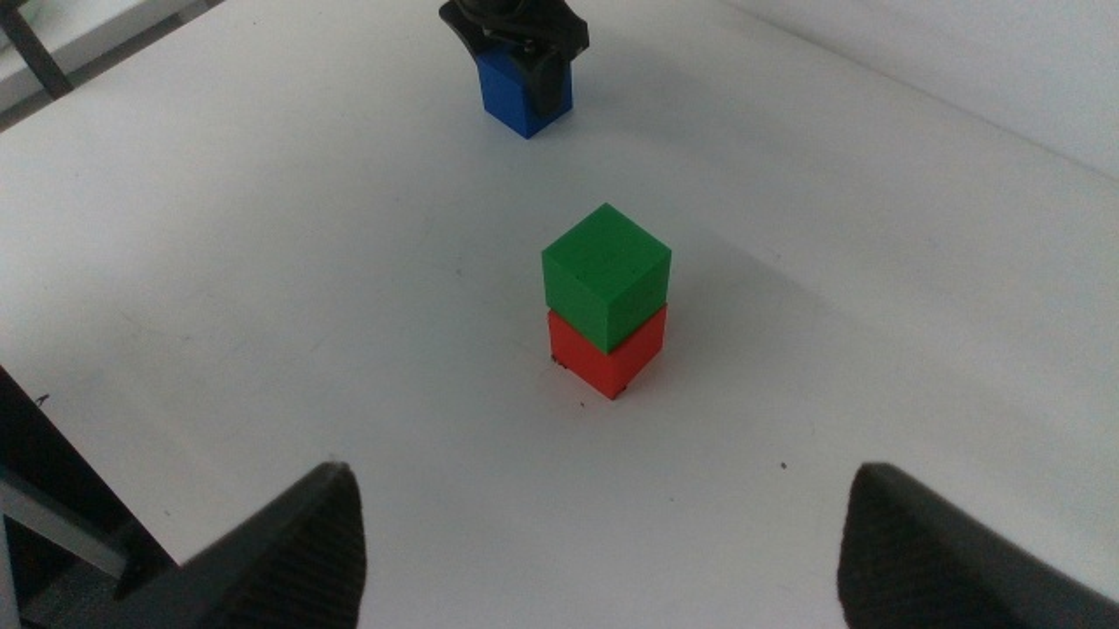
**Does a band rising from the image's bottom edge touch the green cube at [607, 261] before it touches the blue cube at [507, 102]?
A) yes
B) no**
A)

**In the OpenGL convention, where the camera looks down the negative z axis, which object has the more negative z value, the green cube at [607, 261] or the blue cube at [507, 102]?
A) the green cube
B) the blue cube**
B)

